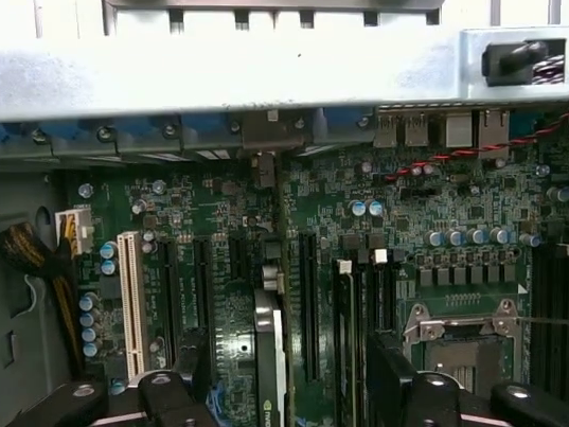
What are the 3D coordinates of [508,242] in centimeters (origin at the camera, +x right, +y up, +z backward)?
(13.6, -1.7, -25.9)

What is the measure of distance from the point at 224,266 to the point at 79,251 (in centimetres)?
7.9

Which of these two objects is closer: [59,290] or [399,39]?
[399,39]

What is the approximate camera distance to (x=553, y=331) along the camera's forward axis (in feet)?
0.87

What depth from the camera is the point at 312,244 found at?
0.24 m

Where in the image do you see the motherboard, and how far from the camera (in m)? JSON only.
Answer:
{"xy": [412, 210], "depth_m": 0.253}

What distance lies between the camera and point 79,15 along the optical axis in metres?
0.24

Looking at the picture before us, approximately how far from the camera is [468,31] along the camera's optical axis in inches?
3.75

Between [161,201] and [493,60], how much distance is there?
0.613 ft

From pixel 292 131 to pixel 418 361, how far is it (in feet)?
0.63

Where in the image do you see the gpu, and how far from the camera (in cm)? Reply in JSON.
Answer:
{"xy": [269, 377], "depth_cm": 17.7}

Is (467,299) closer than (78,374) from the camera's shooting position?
No

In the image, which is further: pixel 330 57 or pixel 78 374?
pixel 78 374

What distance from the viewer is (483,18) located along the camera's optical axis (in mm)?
267

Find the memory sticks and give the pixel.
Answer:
(352,320)

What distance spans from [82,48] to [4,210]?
13.1 centimetres

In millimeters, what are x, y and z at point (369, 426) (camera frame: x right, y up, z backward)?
(52, -132, -260)

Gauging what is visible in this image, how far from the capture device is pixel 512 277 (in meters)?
0.26

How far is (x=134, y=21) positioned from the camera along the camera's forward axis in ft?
0.80

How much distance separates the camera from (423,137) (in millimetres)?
234
